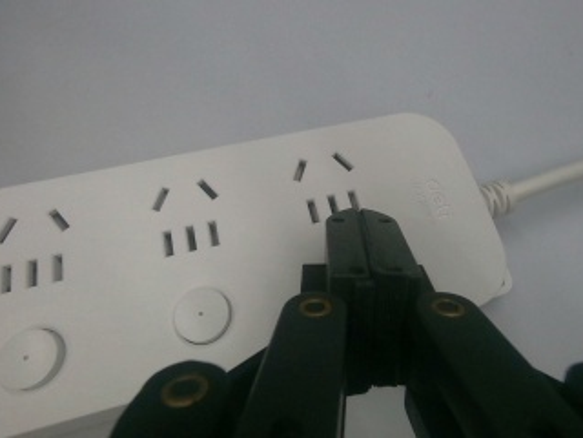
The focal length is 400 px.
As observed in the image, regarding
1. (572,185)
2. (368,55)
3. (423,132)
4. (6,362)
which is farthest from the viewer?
(368,55)

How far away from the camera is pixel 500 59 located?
0.181 meters

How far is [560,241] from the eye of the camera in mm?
146

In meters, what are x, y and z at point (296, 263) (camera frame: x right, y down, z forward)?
(0.002, 0.012, 0.111)

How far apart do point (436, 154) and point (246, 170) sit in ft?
0.197

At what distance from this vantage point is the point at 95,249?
11.3cm

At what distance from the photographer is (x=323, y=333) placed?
6.3 centimetres

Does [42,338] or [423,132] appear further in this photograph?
[423,132]

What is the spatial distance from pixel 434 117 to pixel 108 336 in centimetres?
14.6

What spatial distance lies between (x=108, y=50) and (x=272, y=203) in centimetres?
12.3

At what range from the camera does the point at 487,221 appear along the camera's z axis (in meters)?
0.114

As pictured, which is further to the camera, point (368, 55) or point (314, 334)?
point (368, 55)

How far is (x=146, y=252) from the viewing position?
0.369ft

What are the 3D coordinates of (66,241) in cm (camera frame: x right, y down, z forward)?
(-6.2, 0.6, 11.4)

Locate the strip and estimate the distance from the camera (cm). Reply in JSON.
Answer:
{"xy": [155, 238], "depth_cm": 11.4}

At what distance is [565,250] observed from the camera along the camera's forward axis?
0.144 meters

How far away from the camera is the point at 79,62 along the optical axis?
0.590 ft

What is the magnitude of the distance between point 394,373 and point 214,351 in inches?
1.90
